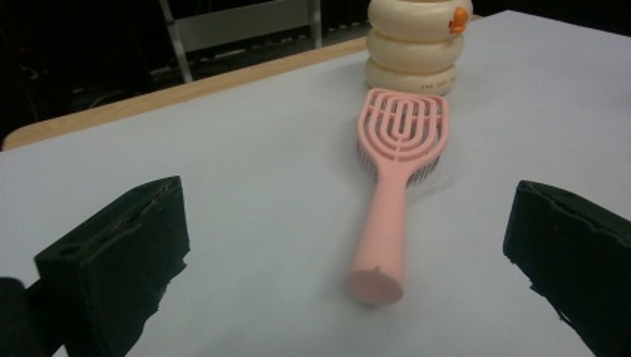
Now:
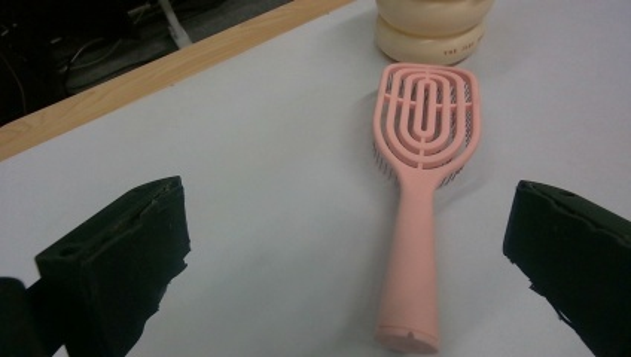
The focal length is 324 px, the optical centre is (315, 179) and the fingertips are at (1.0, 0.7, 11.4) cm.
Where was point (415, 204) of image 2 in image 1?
[390, 185]
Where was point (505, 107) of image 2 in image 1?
[474, 131]
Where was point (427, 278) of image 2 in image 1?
[396, 234]
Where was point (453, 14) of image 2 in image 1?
[430, 54]
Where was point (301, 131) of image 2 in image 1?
[294, 140]
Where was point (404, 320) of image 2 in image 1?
[371, 260]
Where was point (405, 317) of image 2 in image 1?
[373, 257]
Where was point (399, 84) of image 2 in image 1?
[382, 101]
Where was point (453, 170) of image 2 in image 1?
[424, 162]
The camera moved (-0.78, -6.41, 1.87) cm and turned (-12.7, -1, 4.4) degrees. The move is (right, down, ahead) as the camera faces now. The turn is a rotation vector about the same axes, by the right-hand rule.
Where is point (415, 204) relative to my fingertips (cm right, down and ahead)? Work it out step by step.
In image 1: (390, 185)
Lens distortion: small
With the camera's turn undone = (390, 185) rotated by (12.7, 1, -4.4) degrees = (395, 106)
Parallax in y = 106 - 204 = -98 px
Pixels from centre = 106 - 179 = -73 px
Depth = (focal length × move down - pixels from centre × move ahead) / parallax = (324 × (-6.41) - (-73) × 1.87) / (-98) = (-2076.84 - (-136.51)) / (-98) = -1940.33 / (-98) = 19.8 cm
Right of the camera = (x - centre x) × depth / focal length = (415 - 315) × 19.8 / 324 = 6.1 cm
Down from the camera = (y - centre y) × depth / focal length = (204 - 179) × 19.8 / 324 = 1.5 cm
Offset = (right, down, depth) - fingertips = (6.1, 1.5, 19.8) - (1.0, 0.7, 11.4) = (5.1, 0.8, 8.4) cm
Between the fingers? no
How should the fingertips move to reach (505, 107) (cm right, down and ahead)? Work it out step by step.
In image 1: (474, 131)
Lens distortion: small
With the camera's turn undone = (474, 131) rotated by (12.7, 1, -4.4) degrees = (484, 39)
Parallax in y = 39 - 107 = -68 px
Pixels from centre = 39 - 179 = -140 px
Depth = (focal length × move down - pixels from centre × move ahead) / parallax = (324 × (-6.41) - (-140) × 1.87) / (-68) = (-2076.84 - (-261.8)) / (-68) = -1815.04 / (-68) = 26.7 cm
Right of the camera = (x - centre x) × depth / focal length = (505 - 315) × 26.7 / 324 = 15.7 cm
Down from the camera = (y - centre y) × depth / focal length = (107 - 179) × 26.7 / 324 = -5.9 cm
Offset = (right, down, depth) - fingertips = (15.7, -5.9, 26.7) - (1.0, 0.7, 11.4) = (14.7, -6.6, 15.3) cm
Between the fingers? no
